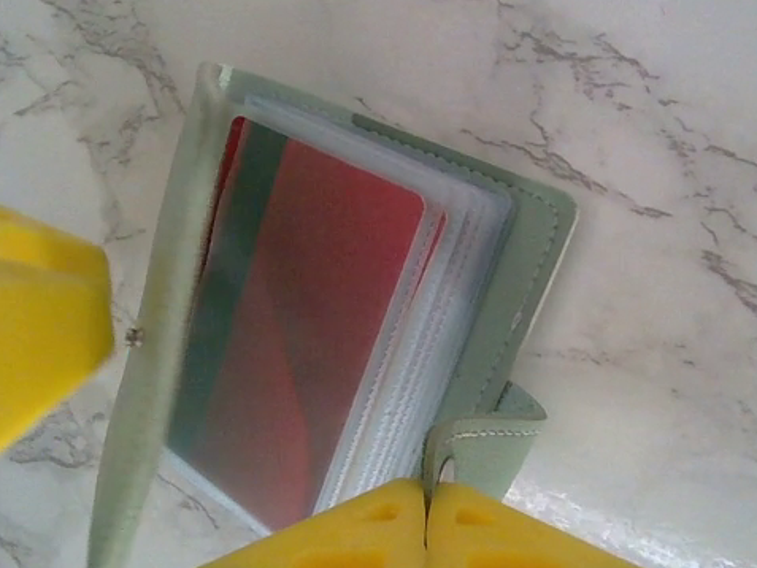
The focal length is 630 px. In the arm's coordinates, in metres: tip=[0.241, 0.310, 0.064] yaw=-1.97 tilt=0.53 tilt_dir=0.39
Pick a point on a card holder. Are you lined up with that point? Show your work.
Card holder: pixel (534, 248)
Where the gripper would land: (487, 452)
Error right in the picture ≈ 0.004 m
Error up in the picture ≈ 0.040 m
Picture right, in the arm's axes = (cos(yaw), sin(yaw)) = (cos(-1.97), sin(-1.97)) = (-0.389, -0.921)
Picture up, in the arm's axes = (-sin(yaw), cos(yaw)) = (0.921, -0.389)
Move = error right · picture right + error up · picture up = 0.004 · (-0.389, -0.921) + 0.040 · (0.921, -0.389) = (0.035, -0.019) m
New position = tip + move = (0.241, 0.310) + (0.035, -0.019) = (0.276, 0.291) m
Length of the move = √(0.035² + (-0.019)²) = 0.040 m
Lined up (within 0.02 m)? 0.040 ≥ 0.02, so no
